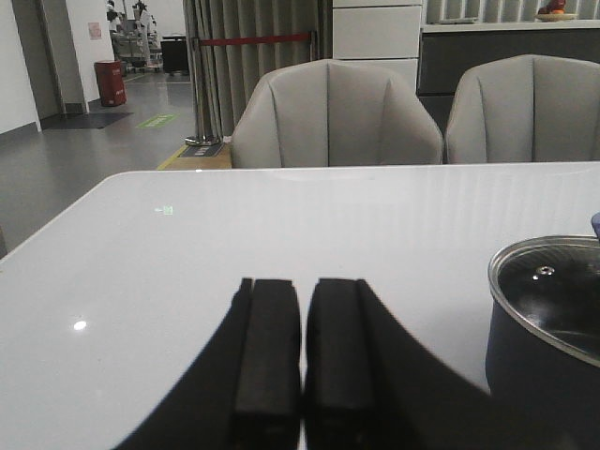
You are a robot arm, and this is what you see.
range to the spot at (415, 351) - 8 cm
range to the spot at (263, 209) - 69 cm
range to the spot at (362, 397) - 8 cm
range to the spot at (456, 170) - 83 cm
range to the spot at (476, 201) - 69 cm
